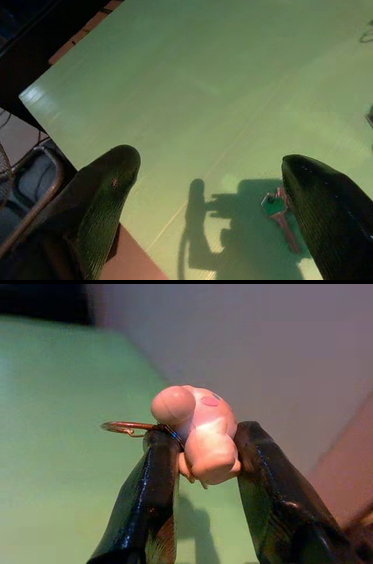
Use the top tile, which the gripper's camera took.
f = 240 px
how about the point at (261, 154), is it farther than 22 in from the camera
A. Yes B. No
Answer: B
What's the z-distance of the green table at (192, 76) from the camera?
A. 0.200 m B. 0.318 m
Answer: B
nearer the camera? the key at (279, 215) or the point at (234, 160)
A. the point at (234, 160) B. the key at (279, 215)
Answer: B
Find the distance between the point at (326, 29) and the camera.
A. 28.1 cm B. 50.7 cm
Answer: A
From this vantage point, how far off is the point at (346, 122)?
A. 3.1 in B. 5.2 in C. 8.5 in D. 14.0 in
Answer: C
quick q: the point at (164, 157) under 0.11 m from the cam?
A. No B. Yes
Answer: A
